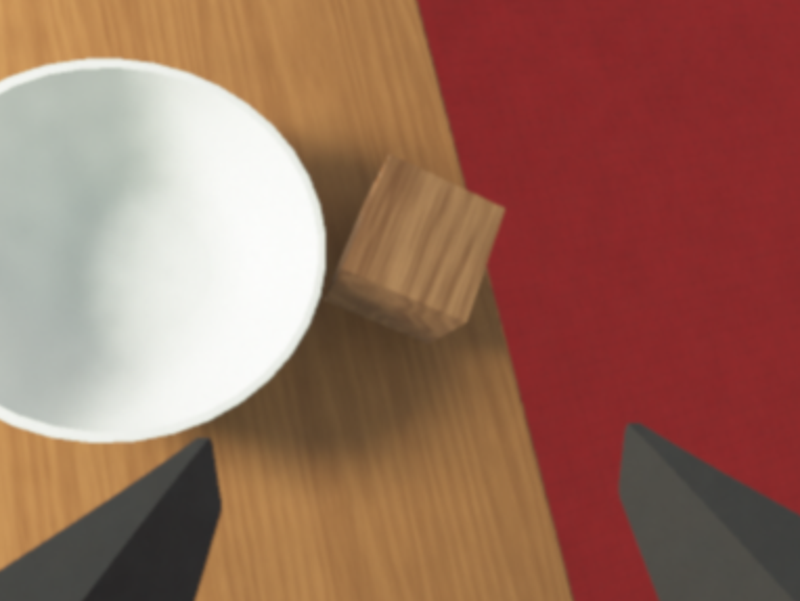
Find the gripper displacement, left-right and up-down in the camera view, that aligns it with the bowl at pixel [105, 250]. Give it in metres.
Left 0.122 m; up 0.010 m.

Determine, in the wrist camera frame, whether the TCP must shift up or down to point straight at the cube at pixel [415, 252].
Up.

Work out how much the end effector should move sideways and vertically to point at the surface at [350, 189]. Give it in metres.
Left 0.027 m; up 0.025 m.

